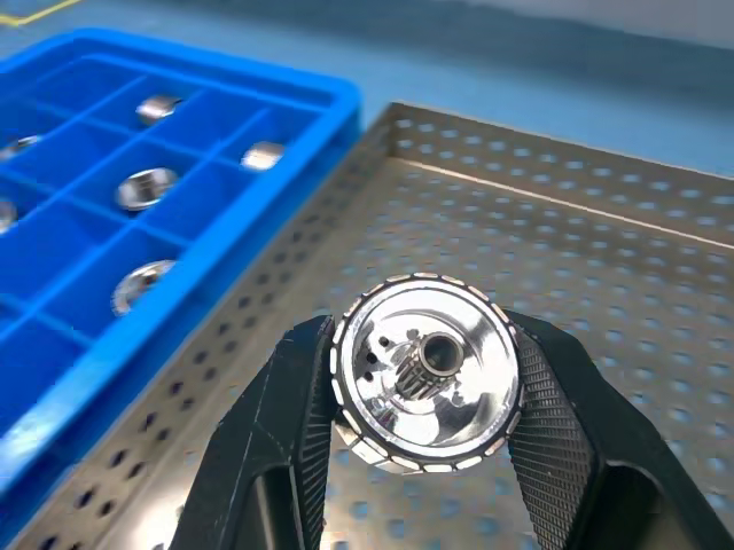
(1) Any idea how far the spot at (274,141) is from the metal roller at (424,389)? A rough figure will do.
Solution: 25 cm
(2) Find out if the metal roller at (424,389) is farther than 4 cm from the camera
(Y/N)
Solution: Y
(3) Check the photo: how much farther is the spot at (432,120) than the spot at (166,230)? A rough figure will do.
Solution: 4 cm
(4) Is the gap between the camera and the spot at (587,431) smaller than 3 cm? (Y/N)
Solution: N
